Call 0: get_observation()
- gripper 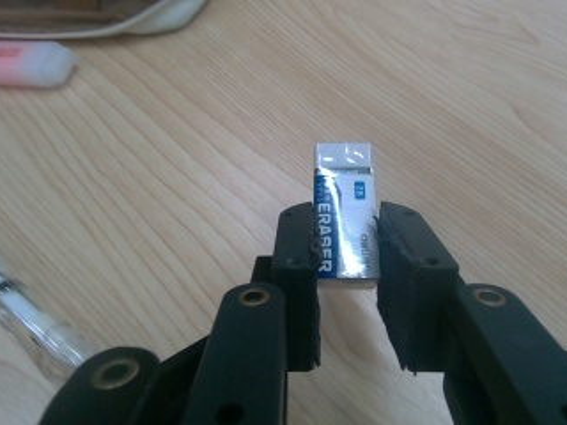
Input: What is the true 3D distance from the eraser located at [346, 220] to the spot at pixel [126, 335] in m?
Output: 0.100
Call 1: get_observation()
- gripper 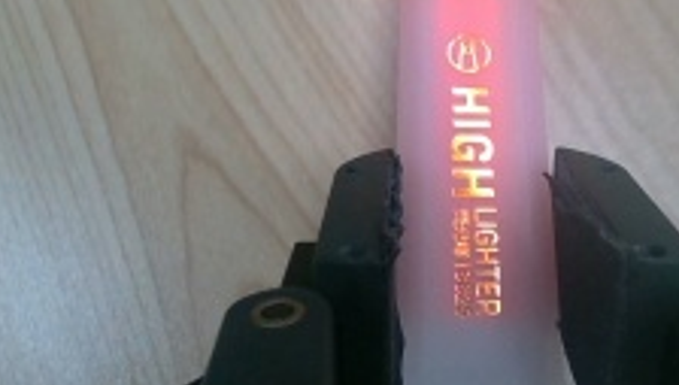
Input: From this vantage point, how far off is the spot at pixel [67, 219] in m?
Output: 0.126
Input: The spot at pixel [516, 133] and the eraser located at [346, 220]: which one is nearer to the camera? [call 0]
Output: eraser located at [346, 220]
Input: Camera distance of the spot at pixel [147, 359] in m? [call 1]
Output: 0.118
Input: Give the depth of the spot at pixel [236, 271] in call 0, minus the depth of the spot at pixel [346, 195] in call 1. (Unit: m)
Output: 0.069
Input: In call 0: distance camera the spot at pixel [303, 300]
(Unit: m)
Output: 0.075
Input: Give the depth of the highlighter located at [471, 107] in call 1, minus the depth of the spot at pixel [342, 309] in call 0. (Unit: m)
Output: -0.050
